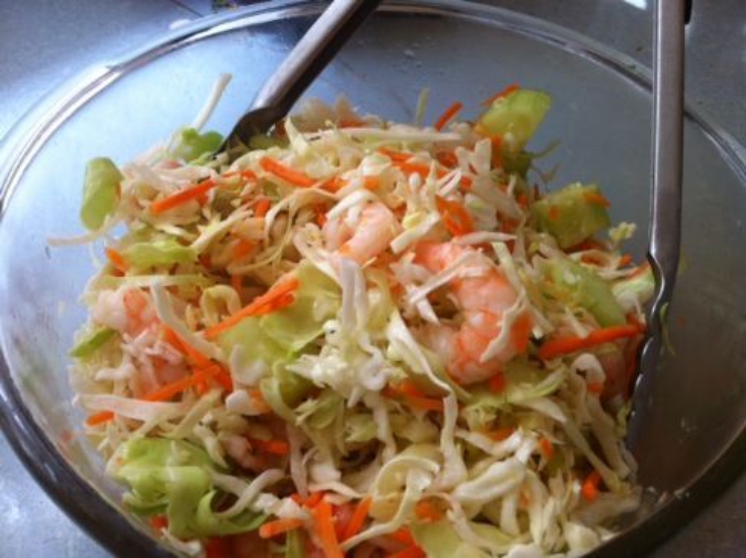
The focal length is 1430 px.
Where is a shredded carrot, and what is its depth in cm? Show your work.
Position in the image: (194, 193)
Opposite edges: (150, 210), (251, 171)
Apparent size = √((251 − 150)² + (210 − 171)²) = 108 px
Actual size ≈ 4.2 cm
Depth = focal length × actual size / apparent size = 1430 × 4.2 / 108 = 55.6 cm
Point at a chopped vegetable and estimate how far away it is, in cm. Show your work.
Position in the image: (100, 191)
Opposite edges: (92, 230), (106, 158)
Apparent size = √((106 − 92)² + (230 − 158)²) = 73 px
Actual size ≈ 2.9 cm
Depth = focal length × actual size / apparent size = 1430 × 2.9 / 73 = 56.8 cm
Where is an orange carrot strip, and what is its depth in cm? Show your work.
Position in the image: (586, 341)
Opposite edges: (538, 352), (639, 327)
Apparent size = √((639 − 538)² + (352 − 327)²) = 104 px
Actual size ≈ 3.8 cm
Depth = focal length × actual size / apparent size = 1430 × 3.8 / 104 = 52.2 cm
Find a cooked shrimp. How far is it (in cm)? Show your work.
Position in the image: (476, 317)
Opposite edges: (451, 243), (491, 376)
Apparent size = √((491 − 451)² + (376 − 243)²) = 139 px
Actual size ≈ 4.9 cm
Depth = focal length × actual size / apparent size = 1430 × 4.9 / 139 = 50.4 cm
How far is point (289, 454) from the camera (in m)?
0.511
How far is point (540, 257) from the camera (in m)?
0.557
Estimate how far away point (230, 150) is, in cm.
60.4
